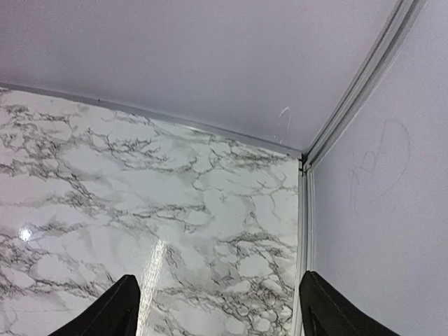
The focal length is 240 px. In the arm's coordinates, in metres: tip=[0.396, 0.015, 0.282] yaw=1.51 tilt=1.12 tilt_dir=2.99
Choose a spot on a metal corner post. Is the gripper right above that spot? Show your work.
Metal corner post: pixel (350, 98)
Where the gripper would land: (184, 314)
Gap right in the picture ≈ 0.271 m
Gap up in the picture ≈ 0.328 m
Picture right, in the arm's axes = (cos(yaw), sin(yaw)) = (cos(1.51), sin(1.51)) = (0.061, 0.998)
Picture up, in the arm's axes = (-sin(yaw), cos(yaw)) = (-0.998, 0.061)
Move = gap right · picture right + gap up · picture up = 0.271 · (0.061, 0.998) + 0.328 · (-0.998, 0.061) = (-0.311, 0.290) m
Target = tip + move = (0.396, 0.015) + (-0.311, 0.290) = (0.085, 0.305) m
Distance to move = √((-0.311)² + 0.290²) = 0.425 m
Lined up (within 0.02 m)? 0.425 ≥ 0.02, so no
